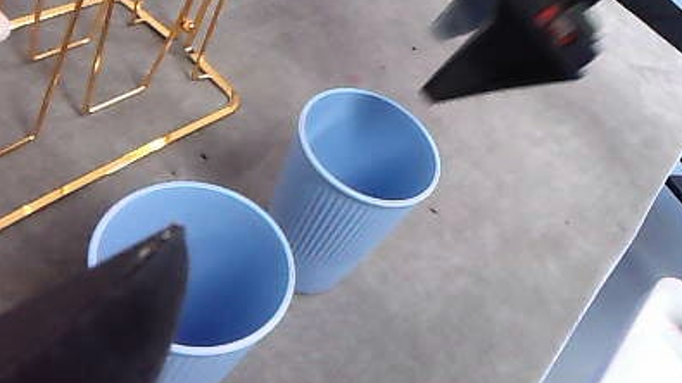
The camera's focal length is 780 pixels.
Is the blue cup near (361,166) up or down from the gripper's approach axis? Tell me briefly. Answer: Move down.
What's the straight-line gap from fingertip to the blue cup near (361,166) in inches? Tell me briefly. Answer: The gap is 13.7 in.
